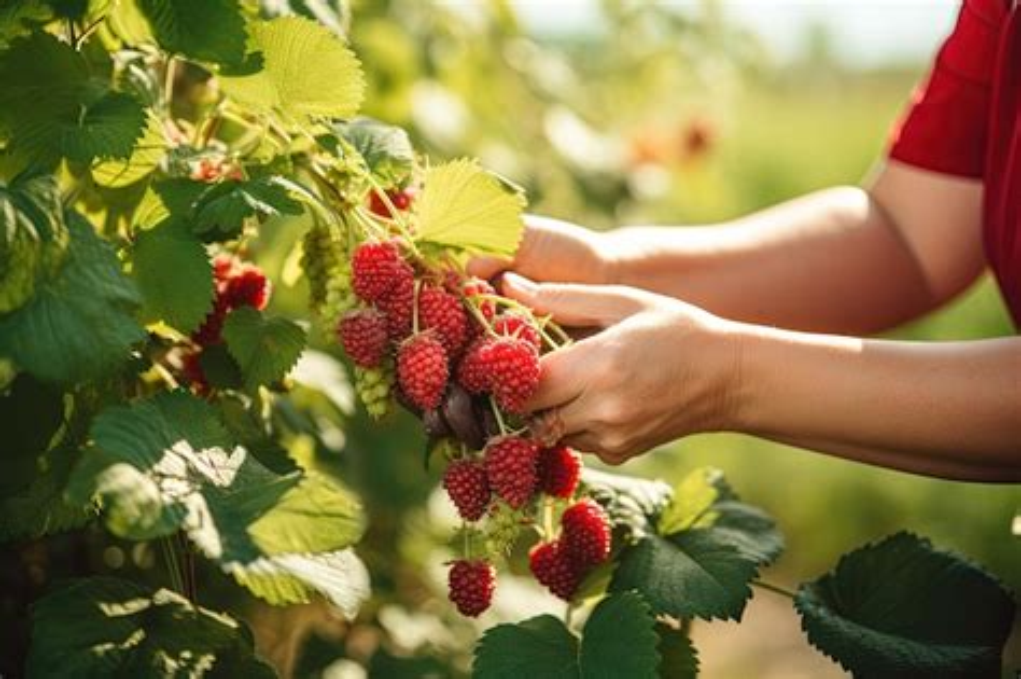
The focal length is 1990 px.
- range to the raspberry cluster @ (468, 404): 77 centimeters
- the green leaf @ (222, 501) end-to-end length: 11 centimeters
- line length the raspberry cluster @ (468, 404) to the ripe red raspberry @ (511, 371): 3 centimeters
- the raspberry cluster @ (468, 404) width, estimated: 8 centimeters
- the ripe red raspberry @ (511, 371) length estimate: 3 centimeters
